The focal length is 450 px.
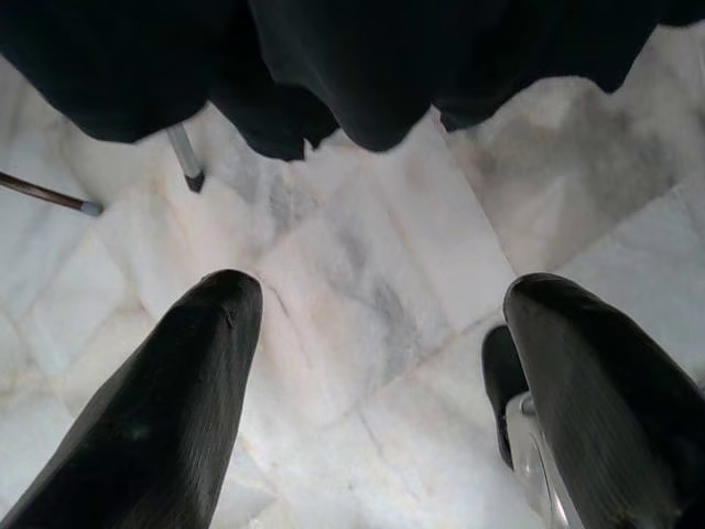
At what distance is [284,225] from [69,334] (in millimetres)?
459

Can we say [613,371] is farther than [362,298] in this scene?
No

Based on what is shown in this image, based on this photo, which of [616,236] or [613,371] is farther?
[616,236]

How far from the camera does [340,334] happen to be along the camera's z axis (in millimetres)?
659

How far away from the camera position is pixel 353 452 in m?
0.650

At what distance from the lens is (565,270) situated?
1.940 ft

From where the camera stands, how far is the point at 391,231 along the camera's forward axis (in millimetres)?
648

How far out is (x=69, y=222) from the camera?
809 millimetres

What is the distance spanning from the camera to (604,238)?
584mm

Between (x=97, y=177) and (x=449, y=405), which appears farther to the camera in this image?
(x=97, y=177)

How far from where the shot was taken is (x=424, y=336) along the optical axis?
630mm

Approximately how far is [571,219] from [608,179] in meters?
0.071

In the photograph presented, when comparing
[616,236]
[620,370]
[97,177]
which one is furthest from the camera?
[97,177]

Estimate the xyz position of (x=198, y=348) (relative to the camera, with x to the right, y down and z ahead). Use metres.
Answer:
(-0.024, 0.013, 0.068)

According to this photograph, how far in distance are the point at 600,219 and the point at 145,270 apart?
2.297ft

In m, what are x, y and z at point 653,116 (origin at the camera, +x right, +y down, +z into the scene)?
(0.387, -0.192, 0.582)

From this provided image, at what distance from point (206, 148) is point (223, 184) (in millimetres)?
69

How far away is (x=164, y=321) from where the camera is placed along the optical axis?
0.074 metres

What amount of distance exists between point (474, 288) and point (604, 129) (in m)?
0.273

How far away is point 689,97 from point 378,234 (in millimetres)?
439

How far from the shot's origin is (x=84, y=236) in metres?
0.797

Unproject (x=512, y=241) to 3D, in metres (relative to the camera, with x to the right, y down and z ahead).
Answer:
(0.211, -0.029, 0.609)

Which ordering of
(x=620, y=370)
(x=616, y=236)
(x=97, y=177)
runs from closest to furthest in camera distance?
(x=620, y=370) → (x=616, y=236) → (x=97, y=177)
